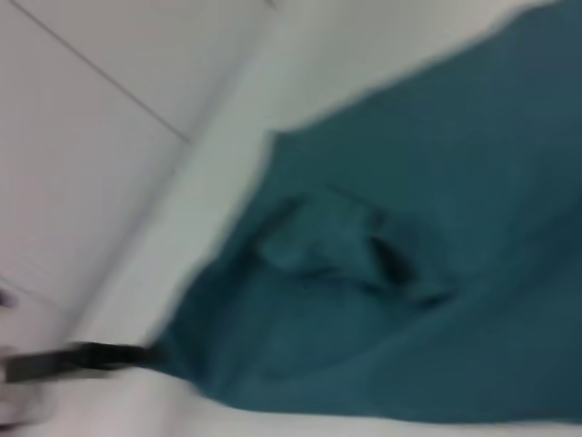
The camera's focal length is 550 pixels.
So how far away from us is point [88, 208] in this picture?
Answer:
40.2 inches
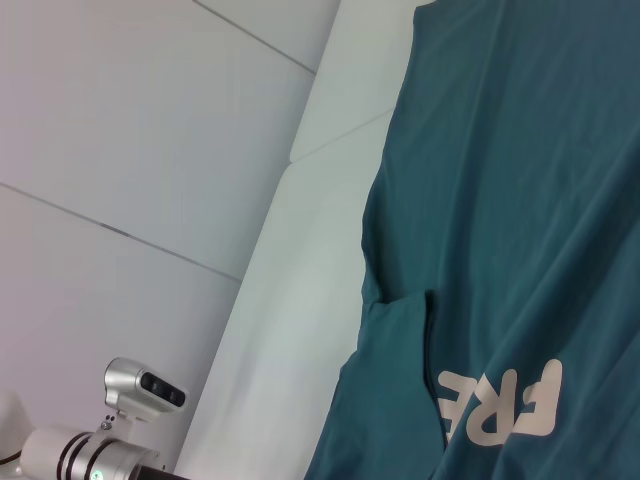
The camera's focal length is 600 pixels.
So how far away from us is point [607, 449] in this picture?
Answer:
12.6 inches
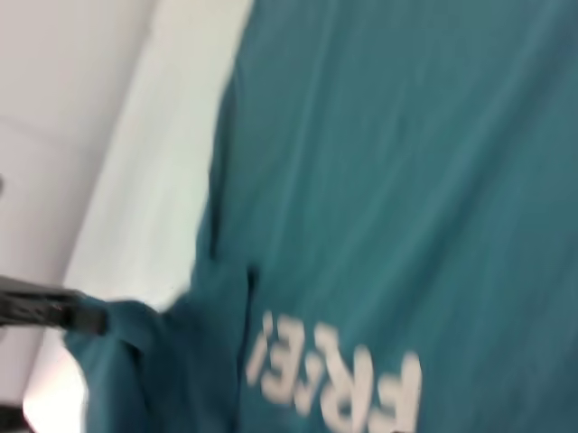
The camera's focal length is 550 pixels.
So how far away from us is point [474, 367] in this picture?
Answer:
11.6 inches
